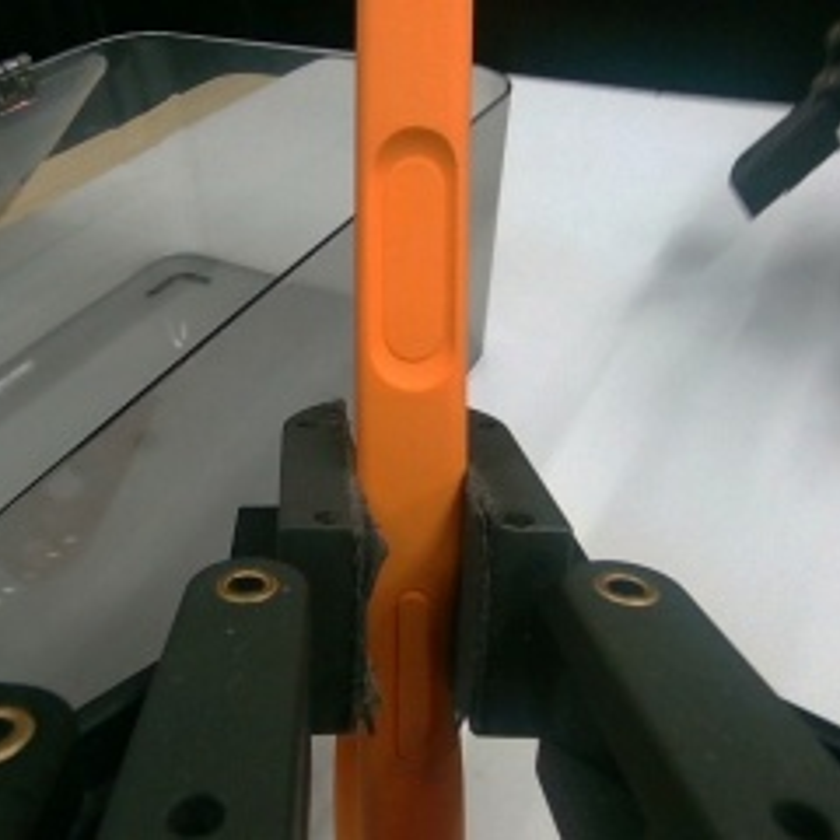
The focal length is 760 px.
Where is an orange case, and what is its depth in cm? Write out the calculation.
Location: (397, 761)
Endpoints: (360, 419), (465, 420)
Span in the image = sqrt((465 - 360)^2 + (420 - 419)^2) = 105 px
True span ≈ 1.2 cm
Depth = focal length * true span / span in the image = 760 * 1.2 / 105 = 8.7 cm
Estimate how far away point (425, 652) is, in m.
0.085
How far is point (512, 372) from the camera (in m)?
0.286
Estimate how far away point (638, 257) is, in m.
0.341
